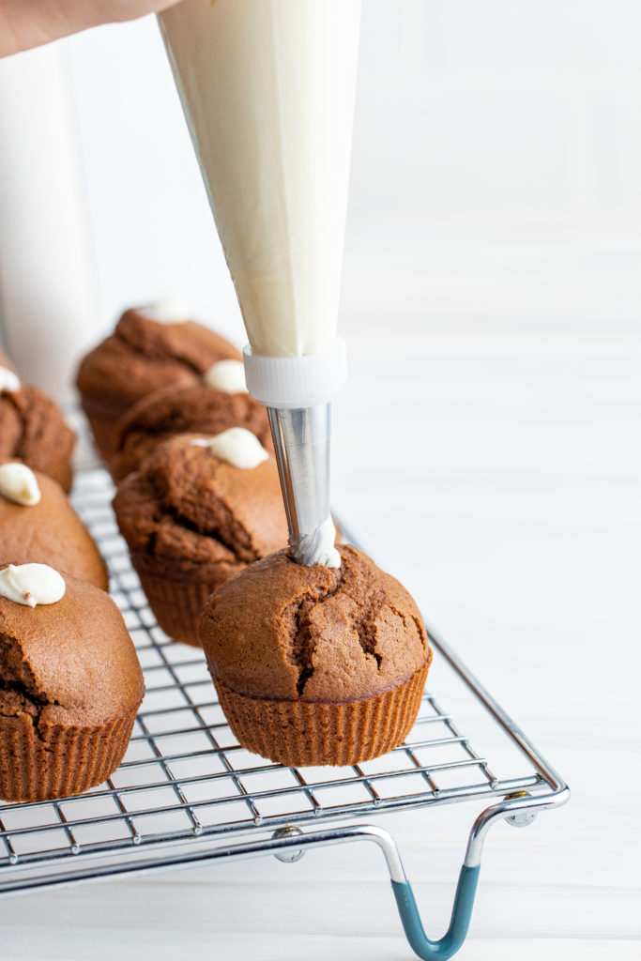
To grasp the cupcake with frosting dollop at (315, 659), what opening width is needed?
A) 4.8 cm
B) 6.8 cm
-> B
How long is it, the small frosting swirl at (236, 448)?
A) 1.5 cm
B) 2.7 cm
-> B
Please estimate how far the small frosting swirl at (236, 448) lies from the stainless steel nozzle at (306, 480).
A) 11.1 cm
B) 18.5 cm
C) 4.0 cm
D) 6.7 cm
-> A
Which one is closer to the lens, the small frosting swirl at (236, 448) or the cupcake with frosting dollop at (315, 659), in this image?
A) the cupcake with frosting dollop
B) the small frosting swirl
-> A
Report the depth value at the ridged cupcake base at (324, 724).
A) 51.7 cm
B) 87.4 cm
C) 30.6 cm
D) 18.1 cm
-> A
